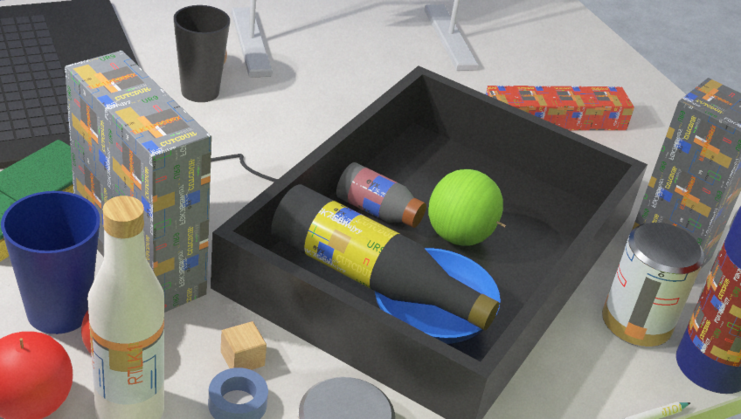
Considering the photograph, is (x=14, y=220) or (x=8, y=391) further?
(x=14, y=220)

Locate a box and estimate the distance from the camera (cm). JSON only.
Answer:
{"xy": [143, 165], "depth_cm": 94.3}

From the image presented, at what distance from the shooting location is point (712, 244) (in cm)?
118.4

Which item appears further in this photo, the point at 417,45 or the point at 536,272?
the point at 417,45

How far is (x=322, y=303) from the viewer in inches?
39.58

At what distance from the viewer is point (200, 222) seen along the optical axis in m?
1.011

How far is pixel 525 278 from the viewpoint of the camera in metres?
1.150

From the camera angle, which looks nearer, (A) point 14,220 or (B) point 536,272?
(A) point 14,220

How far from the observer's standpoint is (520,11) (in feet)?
5.281

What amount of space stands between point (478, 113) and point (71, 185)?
18.72 inches

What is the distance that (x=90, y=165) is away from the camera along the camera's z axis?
1.045 m

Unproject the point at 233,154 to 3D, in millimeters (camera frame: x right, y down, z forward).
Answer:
(-158, -63, 1253)

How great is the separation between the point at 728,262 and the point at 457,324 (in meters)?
0.265

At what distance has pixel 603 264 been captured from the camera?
118.9cm

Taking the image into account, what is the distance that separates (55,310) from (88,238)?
0.086m

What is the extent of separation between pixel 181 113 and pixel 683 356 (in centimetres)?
54.2

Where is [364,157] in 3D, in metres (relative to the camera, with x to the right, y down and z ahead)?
(-0.007, -0.060, 1.257)

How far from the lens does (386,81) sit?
4.657ft
